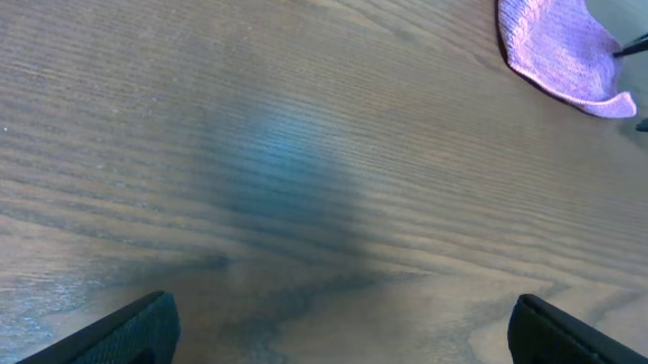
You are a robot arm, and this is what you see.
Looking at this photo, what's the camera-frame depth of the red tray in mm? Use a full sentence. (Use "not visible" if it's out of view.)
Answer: not visible
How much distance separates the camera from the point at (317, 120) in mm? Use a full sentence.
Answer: Looking through the camera, the point at (317, 120) is about 222 mm away.
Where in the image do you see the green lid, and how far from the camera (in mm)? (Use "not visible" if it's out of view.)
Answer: not visible
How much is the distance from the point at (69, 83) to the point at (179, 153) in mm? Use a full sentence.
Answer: The real-world distance between the point at (69, 83) and the point at (179, 153) is approximately 61 mm.
